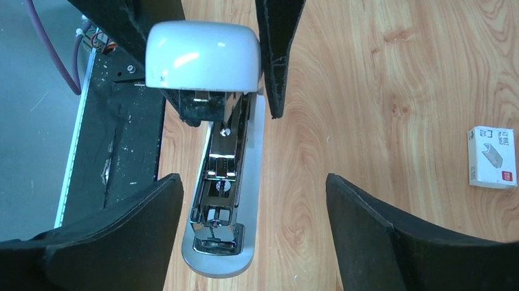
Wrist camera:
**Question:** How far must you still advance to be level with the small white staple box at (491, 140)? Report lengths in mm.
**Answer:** 94 mm.

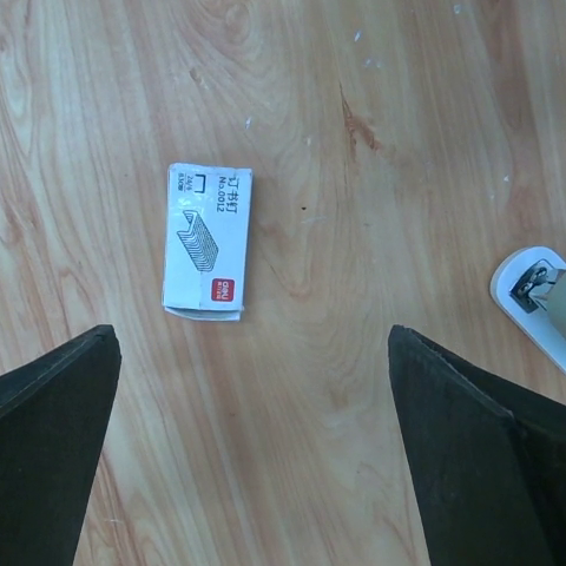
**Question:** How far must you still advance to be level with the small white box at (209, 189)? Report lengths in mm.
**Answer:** 64 mm.

